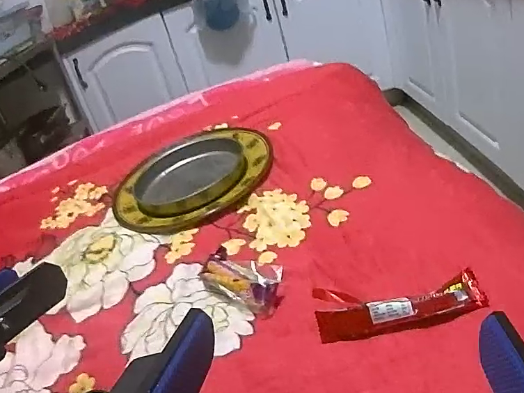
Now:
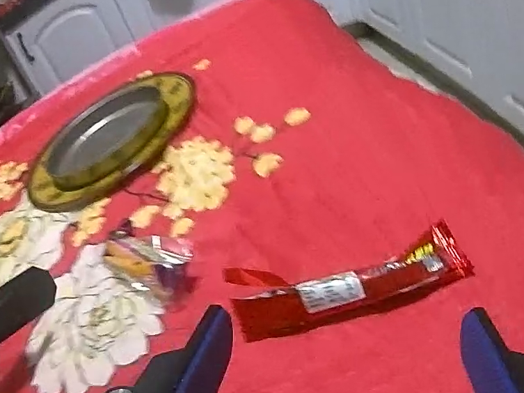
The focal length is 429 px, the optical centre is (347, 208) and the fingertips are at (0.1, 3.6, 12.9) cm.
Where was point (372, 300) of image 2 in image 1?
[418, 317]
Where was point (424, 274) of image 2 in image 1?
[455, 302]
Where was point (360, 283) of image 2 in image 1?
[411, 305]
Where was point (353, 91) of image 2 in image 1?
[405, 166]
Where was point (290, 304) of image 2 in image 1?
[360, 316]
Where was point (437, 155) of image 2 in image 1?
[467, 221]
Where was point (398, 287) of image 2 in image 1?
[436, 310]
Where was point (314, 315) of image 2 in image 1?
[377, 325]
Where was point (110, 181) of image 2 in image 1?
[198, 215]
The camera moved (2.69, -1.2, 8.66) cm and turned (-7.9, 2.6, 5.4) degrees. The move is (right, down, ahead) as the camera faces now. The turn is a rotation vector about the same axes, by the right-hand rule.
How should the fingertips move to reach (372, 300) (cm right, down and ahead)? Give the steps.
Match in image 1: (418, 317)
Lens distortion: too large to triangulate
Depth ~ 18.8 cm
Right of the camera = (x - centre x) * depth / focal length = (372 - 347) * 18.8 / 429 = 1.1 cm
Down from the camera = (y - centre y) * depth / focal length = (300 - 208) * 18.8 / 429 = 4.0 cm
From the fingertips = (right, down, depth) - fingertips = (1.1, 4.0, 18.8) - (0.1, 3.6, 12.9) = (1.0, 0.4, 5.9) cm
Between the fingers? no
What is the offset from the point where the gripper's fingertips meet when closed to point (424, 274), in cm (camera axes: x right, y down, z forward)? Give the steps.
Match in image 1: (455, 302)
Lens distortion: too large to triangulate
Depth ~ 18.8 cm
Right of the camera ~ 3.5 cm
Down from the camera ~ 3.0 cm
From the fingertips = (right, down, depth) - fingertips = (3.5, 3.0, 18.8) - (0.1, 3.6, 12.9) = (3.4, -0.6, 5.9) cm
Between the fingers? no
